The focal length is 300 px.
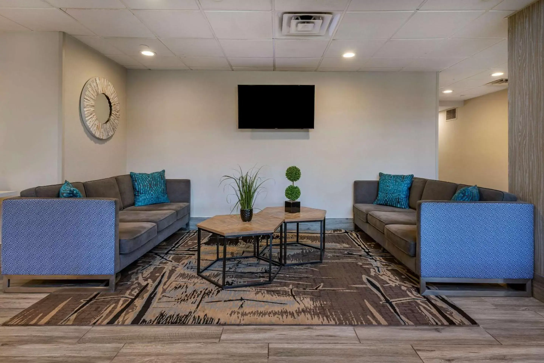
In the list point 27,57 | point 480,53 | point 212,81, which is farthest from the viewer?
point 212,81

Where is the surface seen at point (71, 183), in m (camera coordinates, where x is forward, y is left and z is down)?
(3.28, 2.19, 0.03)

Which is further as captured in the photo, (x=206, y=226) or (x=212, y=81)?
(x=212, y=81)

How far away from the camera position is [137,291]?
8.57ft

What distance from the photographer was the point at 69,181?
11.9ft

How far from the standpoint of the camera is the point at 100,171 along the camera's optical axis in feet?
14.1

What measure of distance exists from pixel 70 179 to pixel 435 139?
5.47 metres

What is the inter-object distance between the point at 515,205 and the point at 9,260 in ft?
14.2

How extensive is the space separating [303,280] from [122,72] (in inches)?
170

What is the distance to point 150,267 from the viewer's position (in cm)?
322

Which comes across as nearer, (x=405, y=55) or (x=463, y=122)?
(x=405, y=55)

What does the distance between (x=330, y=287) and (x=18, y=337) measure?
2285mm

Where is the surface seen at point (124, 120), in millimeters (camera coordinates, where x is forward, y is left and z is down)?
(5004, 2450, -1020)

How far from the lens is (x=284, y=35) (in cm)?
354

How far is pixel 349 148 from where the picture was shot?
512 cm

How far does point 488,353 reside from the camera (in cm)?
177

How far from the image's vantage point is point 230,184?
5129 mm

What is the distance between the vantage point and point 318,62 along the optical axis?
15.0ft

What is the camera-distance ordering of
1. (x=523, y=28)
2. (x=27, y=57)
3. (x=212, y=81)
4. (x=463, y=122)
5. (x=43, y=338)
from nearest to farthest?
(x=43, y=338), (x=523, y=28), (x=27, y=57), (x=212, y=81), (x=463, y=122)

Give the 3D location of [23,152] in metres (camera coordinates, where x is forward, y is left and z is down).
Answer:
(3.45, 2.86, -0.33)

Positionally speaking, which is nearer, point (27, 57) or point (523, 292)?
point (523, 292)

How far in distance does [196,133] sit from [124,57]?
1.50 m

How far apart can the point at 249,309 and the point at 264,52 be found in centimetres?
331
